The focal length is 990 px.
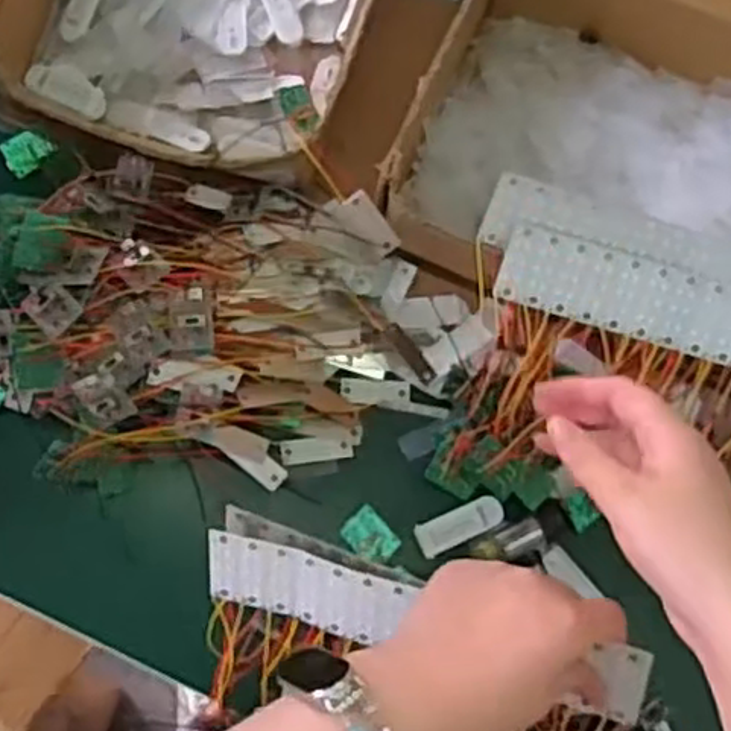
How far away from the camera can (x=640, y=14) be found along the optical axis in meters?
0.684

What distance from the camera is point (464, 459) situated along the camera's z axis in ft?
2.070

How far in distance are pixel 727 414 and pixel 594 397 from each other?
18.9 centimetres

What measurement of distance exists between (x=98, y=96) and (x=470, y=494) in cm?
36.9

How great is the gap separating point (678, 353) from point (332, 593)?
0.252m

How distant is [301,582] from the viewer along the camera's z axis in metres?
0.520

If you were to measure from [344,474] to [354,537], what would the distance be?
0.132 ft

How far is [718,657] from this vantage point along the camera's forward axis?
1.331ft

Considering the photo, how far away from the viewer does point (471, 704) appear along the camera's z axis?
1.372 ft

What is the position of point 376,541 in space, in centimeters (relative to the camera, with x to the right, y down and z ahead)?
(0.5, 11.1, 63.5)

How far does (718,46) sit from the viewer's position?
692mm

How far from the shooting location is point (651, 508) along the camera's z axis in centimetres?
42.1

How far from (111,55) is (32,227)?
0.527 feet

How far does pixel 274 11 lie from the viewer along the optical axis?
2.232 ft

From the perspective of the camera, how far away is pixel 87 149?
2.178ft

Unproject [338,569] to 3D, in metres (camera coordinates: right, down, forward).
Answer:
(-0.015, 0.103, 0.509)

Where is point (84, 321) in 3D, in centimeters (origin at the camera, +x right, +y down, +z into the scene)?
(-17.0, -2.7, 58.3)

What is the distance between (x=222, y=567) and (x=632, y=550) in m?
0.219
